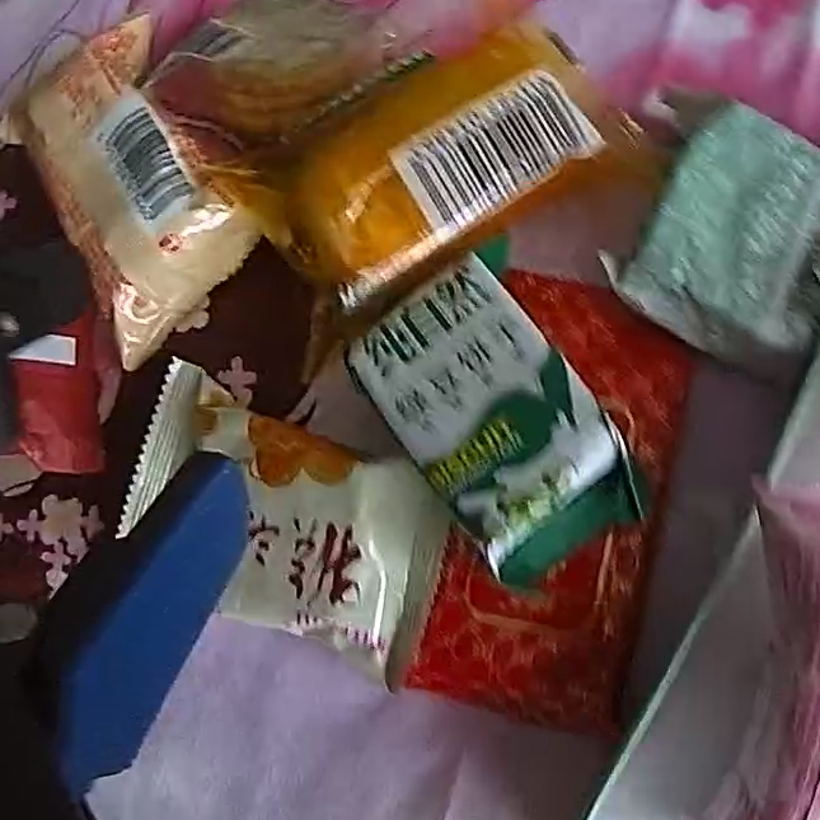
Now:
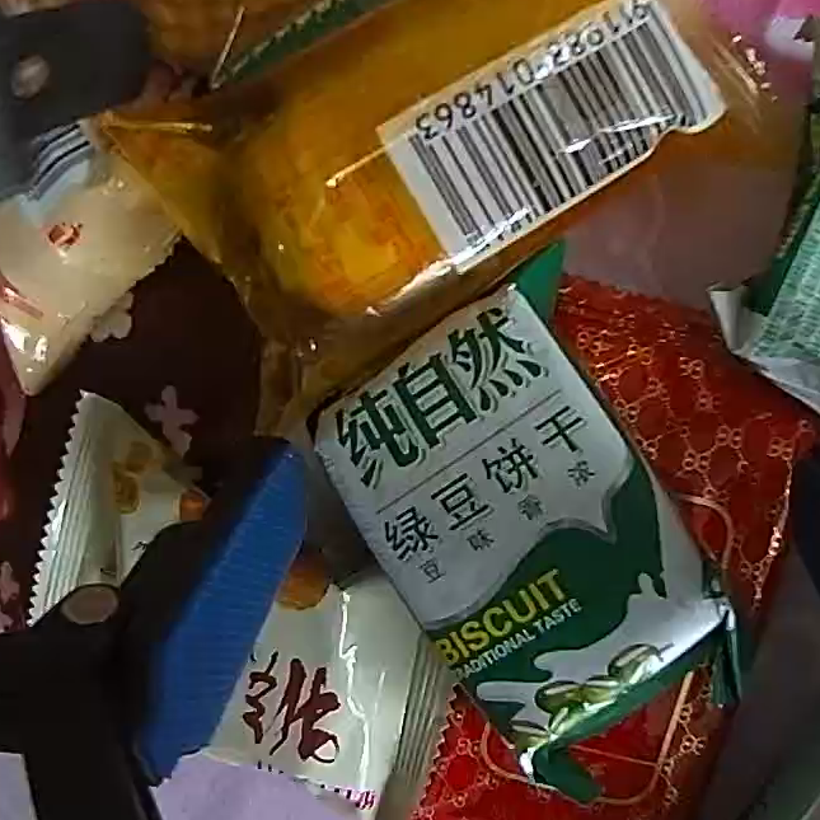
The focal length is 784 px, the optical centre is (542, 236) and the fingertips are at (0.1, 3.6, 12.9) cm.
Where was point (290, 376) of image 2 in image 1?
[332, 318]
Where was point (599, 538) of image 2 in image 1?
[533, 395]
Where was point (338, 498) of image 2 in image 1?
[363, 392]
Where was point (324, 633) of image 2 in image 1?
[352, 500]
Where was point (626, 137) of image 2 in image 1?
[540, 161]
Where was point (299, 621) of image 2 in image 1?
[333, 493]
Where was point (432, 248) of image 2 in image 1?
[424, 226]
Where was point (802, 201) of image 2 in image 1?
[658, 198]
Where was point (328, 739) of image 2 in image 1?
[352, 585]
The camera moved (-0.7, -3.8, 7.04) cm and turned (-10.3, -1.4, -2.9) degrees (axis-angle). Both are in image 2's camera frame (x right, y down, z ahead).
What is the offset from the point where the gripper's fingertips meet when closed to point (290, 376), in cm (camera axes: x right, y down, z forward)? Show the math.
Same point in image 1: (332, 318)
Lens distortion: small
Corrected for the turn = (332, 318) rotated by (10.3, 1.4, 2.9) degrees = (352, 166)
Disparity in y = 166 - 376 = -210 px
Pixels from centre = 166 - 236 = -70 px
Depth = (focal length × move down - pixels from centre × move ahead) / disparity = (784 × (-3.8) - (-70) × 7.04) / (-210) = (-2979.2 - (-492.8)) / (-210) = -2486.4 / (-210) = 11.8 cm
Right of the camera ≈ -4.0 cm
Down from the camera ≈ 2.2 cm
From the fingertips = (right, down, depth) - fingertips = (-4.0, 2.2, 11.8) - (0.1, 3.6, 12.9) = (-4.1, -1.4, -1.1) cm
If I closed now, would that point be between the fingertips? maybe
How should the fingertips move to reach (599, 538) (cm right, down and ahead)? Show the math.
Same point in image 1: (533, 395)
Lens distortion: noticeable, but triangulation still works here
Corrected for the turn = (533, 395) rotated by (10.3, 1.4, 2.9) degrees = (548, 252)
Disparity in y = 252 - 538 = -286 px
Pixels from centre = 252 - 236 = 16 px
Depth = (focal length × move down - pixels from centre × move ahead) / disparity = (784 × (-3.8) - 16 × 7.04) / (-286) = (-2979.2 - 112.64) / (-286) = -3091.84 / (-286) = 10.8 cm
Right of the camera ≈ 0.8 cm
Down from the camera ≈ 4.4 cm
From the fingertips = (right, down, depth) - fingertips = (0.8, 4.4, 10.8) - (0.1, 3.6, 12.9) = (0.7, 0.8, -2.1) cm
If I closed now, would that point be between the fingertips? yes
